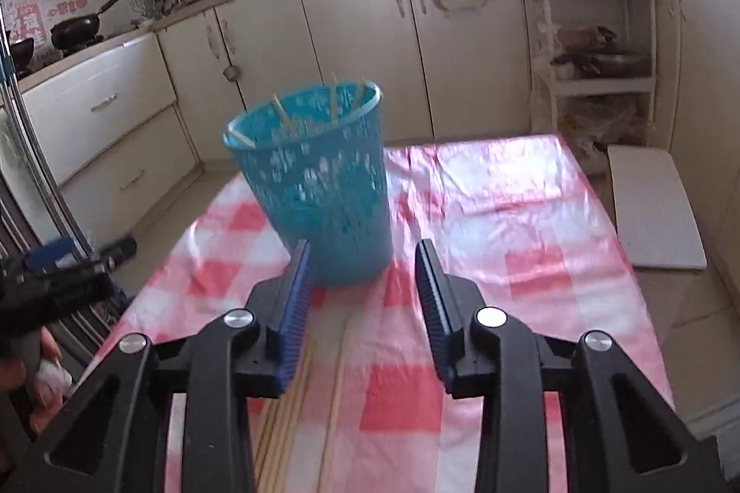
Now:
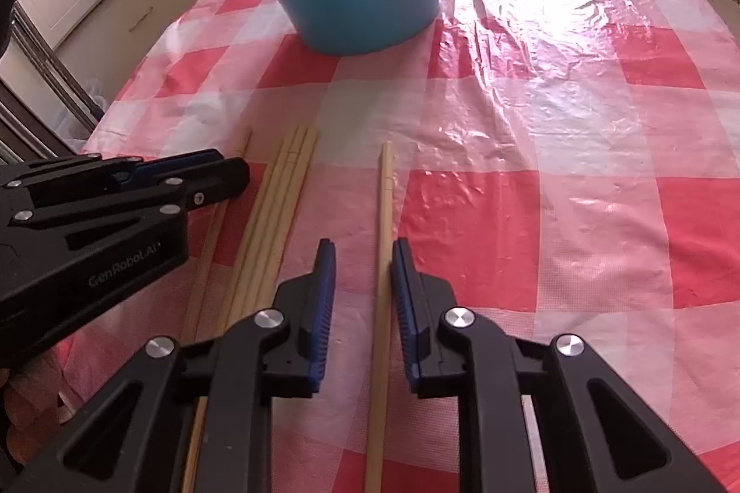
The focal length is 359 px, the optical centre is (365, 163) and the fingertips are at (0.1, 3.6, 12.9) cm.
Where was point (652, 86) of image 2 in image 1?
[530, 297]
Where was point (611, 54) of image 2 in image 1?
[505, 278]
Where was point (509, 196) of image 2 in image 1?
[427, 378]
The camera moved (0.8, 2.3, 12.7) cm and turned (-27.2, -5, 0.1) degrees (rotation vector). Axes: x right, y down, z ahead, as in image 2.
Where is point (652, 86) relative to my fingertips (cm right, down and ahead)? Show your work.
Same point in image 1: (530, 297)
Lens distortion: too large to triangulate
Depth: about 13.9 cm
Right of the camera: about 14.9 cm
Down from the camera: about -4.0 cm
From the fingertips = (right, down, depth) - fingertips = (14.9, -4.0, 13.9) - (0.1, 3.6, 12.9) = (14.8, -7.6, 1.0) cm
Between the fingers? no
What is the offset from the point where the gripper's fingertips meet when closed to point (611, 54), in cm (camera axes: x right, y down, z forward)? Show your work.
Same point in image 1: (505, 278)
Lens distortion: too large to triangulate
Depth: about 15.9 cm
Right of the camera: about 13.7 cm
Down from the camera: about -6.1 cm
From the fingertips = (right, down, depth) - fingertips = (13.7, -6.1, 15.9) - (0.1, 3.6, 12.9) = (13.6, -9.7, 3.0) cm
Between the fingers? no
